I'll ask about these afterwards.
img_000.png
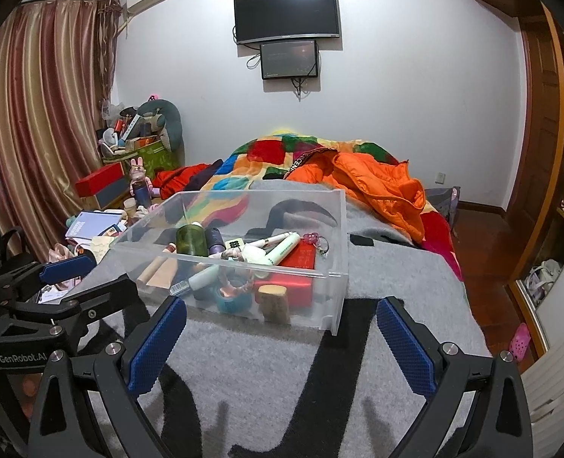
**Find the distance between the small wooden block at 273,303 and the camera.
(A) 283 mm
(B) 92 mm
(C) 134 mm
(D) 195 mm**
D

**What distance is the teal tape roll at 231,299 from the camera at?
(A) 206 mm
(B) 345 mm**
A

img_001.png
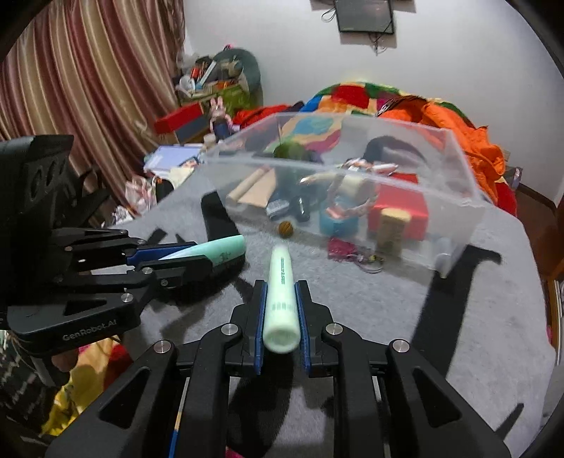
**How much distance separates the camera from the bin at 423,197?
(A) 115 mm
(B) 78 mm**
A

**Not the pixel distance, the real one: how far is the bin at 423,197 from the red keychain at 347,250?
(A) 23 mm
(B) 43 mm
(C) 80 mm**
C

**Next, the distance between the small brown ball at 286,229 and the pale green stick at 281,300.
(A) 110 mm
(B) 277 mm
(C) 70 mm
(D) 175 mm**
A

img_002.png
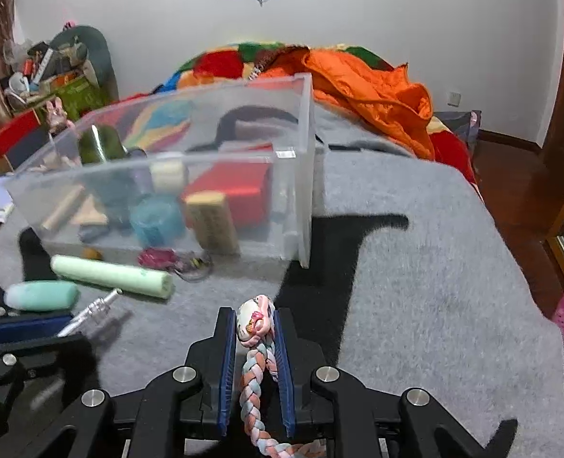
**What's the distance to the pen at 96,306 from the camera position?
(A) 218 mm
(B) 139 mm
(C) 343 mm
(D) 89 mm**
B

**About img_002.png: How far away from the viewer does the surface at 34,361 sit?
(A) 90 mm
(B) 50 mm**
A

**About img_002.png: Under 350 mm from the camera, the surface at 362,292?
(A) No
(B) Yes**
B

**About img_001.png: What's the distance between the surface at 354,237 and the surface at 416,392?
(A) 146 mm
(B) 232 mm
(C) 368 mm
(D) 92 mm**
A

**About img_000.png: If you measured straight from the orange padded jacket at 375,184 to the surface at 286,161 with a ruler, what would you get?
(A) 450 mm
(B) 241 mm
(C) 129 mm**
A

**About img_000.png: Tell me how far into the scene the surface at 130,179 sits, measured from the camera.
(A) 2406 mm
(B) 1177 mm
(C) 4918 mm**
B

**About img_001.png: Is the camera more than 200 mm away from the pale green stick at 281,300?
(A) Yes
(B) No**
B

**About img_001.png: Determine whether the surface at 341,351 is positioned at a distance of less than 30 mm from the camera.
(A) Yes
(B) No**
B

